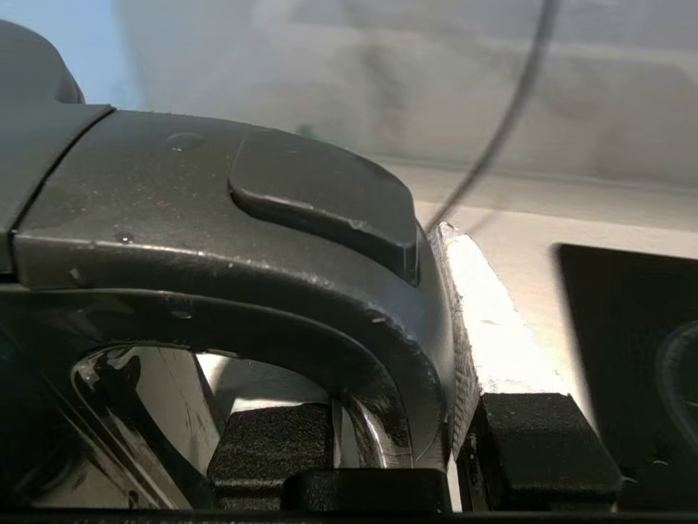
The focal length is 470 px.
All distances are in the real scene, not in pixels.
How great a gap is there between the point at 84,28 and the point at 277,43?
0.187 m

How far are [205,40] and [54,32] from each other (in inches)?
5.51

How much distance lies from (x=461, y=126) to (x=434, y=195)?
0.264ft

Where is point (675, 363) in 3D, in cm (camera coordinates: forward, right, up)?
(39.4, 27.5, -8.5)

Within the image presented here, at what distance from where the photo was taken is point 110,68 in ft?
1.635

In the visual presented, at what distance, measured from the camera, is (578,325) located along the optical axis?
425mm

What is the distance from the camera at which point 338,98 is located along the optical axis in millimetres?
509

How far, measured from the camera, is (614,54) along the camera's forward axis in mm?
441

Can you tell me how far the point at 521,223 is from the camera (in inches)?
21.08

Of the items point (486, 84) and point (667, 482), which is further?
point (486, 84)

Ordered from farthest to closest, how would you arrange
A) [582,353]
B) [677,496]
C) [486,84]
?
[486,84]
[582,353]
[677,496]

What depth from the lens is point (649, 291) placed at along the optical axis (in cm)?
45.9

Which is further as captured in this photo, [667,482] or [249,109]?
[249,109]

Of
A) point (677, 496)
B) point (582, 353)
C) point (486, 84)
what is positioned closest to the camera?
point (677, 496)

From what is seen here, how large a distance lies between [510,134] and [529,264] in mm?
140

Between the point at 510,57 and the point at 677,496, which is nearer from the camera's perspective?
the point at 677,496

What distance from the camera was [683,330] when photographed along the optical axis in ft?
1.389

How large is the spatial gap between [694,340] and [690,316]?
32 mm

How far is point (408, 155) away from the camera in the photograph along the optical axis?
53.4 centimetres

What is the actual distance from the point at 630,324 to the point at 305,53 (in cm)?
41.1

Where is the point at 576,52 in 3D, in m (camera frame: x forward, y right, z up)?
(0.445, 0.214, 0.198)

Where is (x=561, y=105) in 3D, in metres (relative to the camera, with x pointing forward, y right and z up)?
(0.477, 0.214, 0.158)

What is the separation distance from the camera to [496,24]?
0.443 metres
